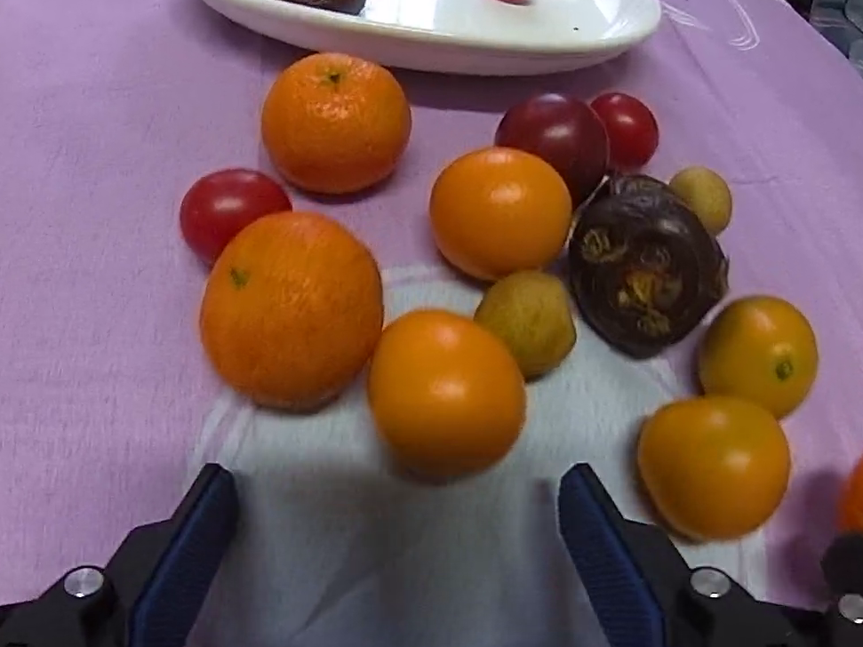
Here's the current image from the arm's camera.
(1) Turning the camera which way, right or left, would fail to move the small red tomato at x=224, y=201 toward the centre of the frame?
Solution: right
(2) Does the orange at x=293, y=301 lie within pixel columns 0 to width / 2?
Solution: yes
